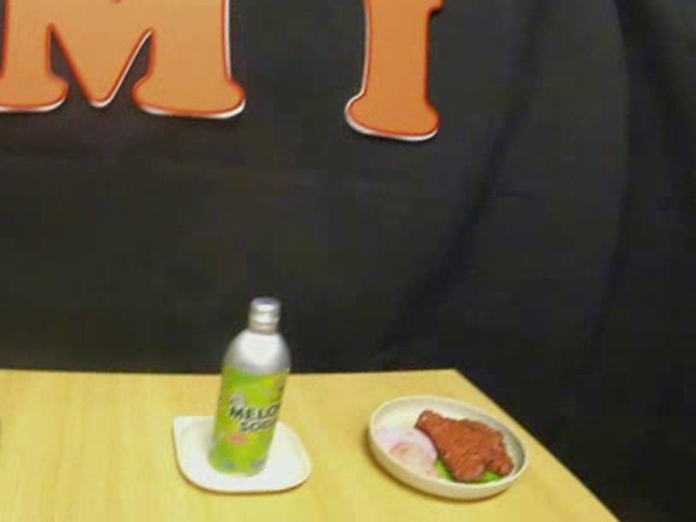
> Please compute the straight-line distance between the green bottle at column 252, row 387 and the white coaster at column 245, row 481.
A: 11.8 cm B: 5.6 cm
A
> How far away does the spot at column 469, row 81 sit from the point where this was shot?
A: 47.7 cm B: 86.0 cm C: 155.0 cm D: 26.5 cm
B
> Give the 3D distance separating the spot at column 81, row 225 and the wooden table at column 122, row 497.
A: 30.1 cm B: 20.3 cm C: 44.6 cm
C
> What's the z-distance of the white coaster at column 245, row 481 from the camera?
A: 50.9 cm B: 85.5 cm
A
